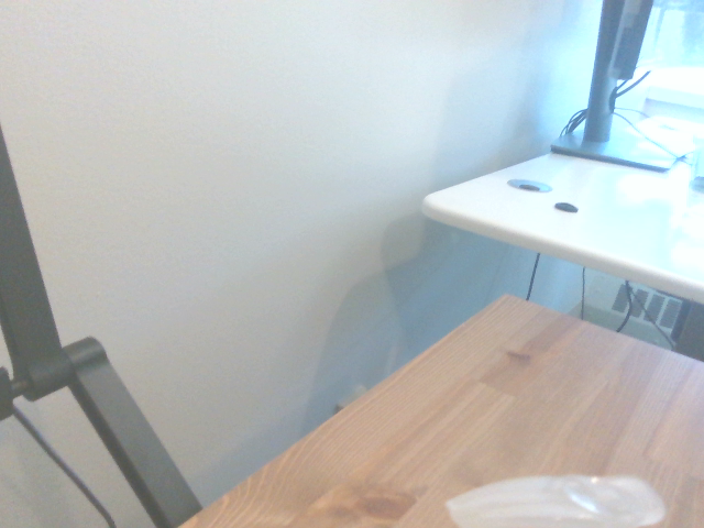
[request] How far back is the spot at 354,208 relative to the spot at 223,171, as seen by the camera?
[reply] approx. 246 millimetres
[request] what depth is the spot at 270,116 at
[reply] approx. 781 millimetres
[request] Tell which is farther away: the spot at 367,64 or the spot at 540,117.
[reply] the spot at 540,117
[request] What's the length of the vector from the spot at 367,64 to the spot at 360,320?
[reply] approx. 430 millimetres
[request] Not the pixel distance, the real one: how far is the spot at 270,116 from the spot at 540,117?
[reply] approx. 882 millimetres
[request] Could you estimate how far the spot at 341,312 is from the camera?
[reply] approx. 1070 millimetres
